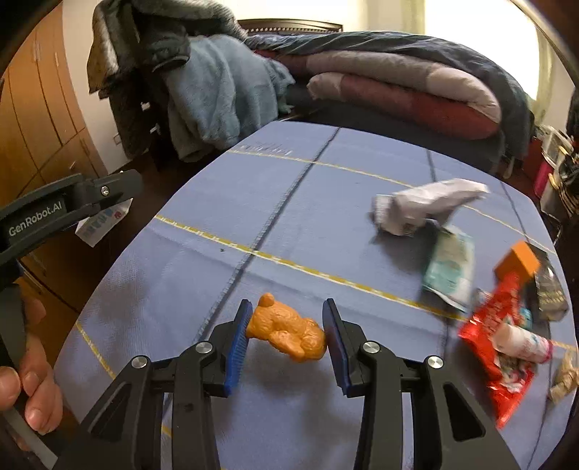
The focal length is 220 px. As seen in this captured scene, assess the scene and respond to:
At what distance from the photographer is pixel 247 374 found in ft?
0.40

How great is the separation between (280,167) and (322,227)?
119 mm

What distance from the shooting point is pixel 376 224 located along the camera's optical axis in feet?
0.64

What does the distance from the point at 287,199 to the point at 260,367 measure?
6.39 inches

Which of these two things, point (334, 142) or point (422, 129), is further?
point (422, 129)

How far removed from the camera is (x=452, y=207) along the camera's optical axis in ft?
0.44

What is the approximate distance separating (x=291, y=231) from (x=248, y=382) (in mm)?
128

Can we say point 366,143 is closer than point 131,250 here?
No

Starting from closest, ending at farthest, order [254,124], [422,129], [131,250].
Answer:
1. [131,250]
2. [422,129]
3. [254,124]

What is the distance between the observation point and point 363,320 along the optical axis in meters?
0.14

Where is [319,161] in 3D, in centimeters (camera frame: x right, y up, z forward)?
(4.4, 11.6, 27.5)

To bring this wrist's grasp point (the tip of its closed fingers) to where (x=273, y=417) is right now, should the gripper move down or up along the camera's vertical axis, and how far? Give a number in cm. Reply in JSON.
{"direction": "down", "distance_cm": 6.4}

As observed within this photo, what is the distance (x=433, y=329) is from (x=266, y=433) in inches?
5.19

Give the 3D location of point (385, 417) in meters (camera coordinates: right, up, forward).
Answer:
(0.027, -0.045, 0.042)

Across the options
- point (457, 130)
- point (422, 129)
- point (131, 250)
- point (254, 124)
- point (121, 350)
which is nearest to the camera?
point (121, 350)

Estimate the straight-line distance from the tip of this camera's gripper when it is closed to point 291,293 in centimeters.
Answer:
2.9

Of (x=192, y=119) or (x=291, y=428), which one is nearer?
(x=291, y=428)

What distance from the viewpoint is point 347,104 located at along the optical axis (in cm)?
50.4

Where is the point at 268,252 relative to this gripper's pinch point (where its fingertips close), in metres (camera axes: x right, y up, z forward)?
(-0.015, 0.034, 0.054)

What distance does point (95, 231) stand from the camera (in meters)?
0.11

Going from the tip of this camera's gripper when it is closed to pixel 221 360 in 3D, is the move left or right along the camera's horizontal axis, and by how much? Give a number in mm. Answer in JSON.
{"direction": "left", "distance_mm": 25}

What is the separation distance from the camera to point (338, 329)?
8.9cm

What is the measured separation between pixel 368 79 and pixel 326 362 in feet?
2.02

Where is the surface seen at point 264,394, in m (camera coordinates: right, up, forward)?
(-0.013, -0.089, 0.114)

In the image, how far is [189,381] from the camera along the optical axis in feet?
0.18

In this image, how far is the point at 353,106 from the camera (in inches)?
19.39

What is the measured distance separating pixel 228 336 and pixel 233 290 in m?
0.08
